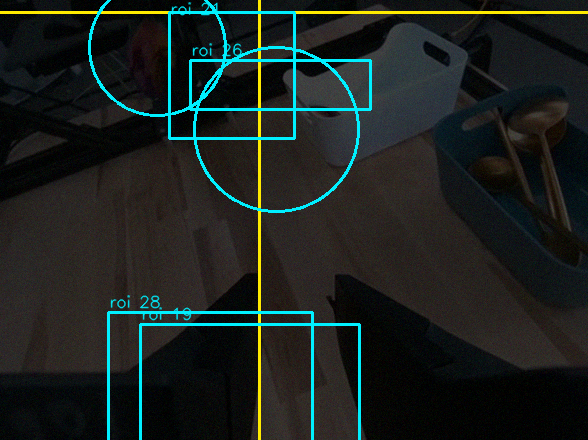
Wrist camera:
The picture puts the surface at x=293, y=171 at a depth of 0.519 meters.
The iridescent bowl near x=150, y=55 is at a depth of 0.510 meters.
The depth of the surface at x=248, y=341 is 0.076 meters.
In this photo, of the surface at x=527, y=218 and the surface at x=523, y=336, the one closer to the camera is the surface at x=523, y=336.
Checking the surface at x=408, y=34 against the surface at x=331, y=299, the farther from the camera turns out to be the surface at x=408, y=34.
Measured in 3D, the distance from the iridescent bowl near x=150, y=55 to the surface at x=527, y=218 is 0.481 meters.
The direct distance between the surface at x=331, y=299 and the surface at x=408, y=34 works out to 0.380 meters.
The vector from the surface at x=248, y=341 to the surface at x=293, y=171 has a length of 0.451 meters.
